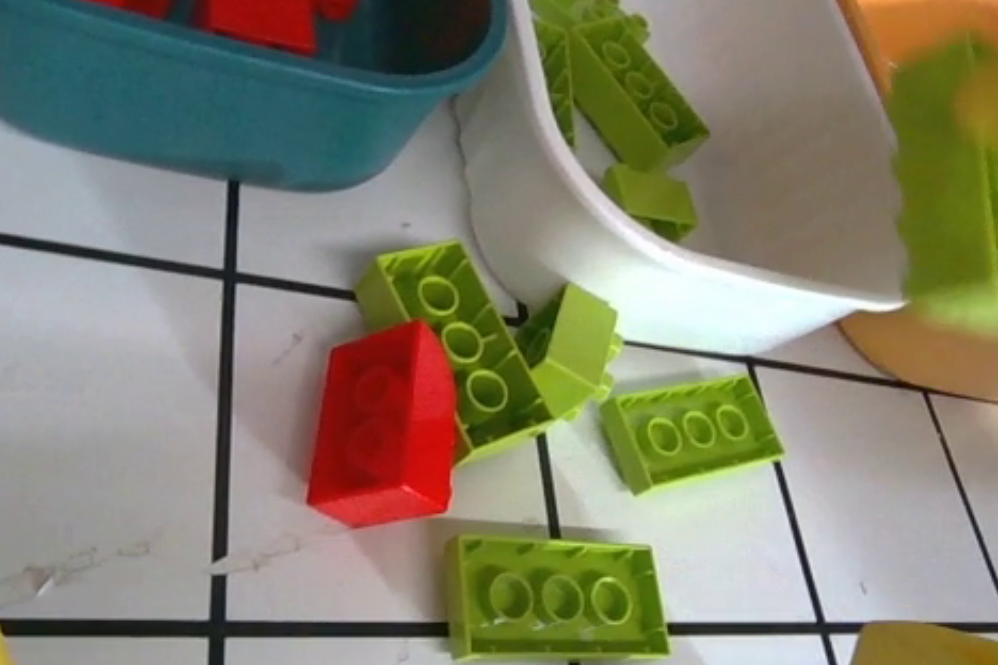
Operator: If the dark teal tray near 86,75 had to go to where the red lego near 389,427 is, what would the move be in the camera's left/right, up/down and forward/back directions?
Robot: Right: 7.4 centimeters, down: 8.7 centimeters, forward: 0.6 centimeters.
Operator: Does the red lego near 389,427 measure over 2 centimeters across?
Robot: Yes.
